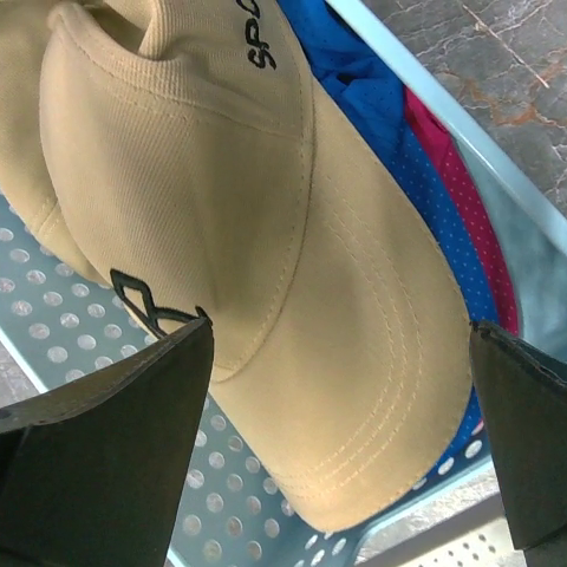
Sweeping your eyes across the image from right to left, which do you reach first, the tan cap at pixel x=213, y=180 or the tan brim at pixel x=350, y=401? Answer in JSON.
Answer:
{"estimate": "the tan brim"}
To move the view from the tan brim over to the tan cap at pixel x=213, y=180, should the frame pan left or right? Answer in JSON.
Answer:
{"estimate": "left"}
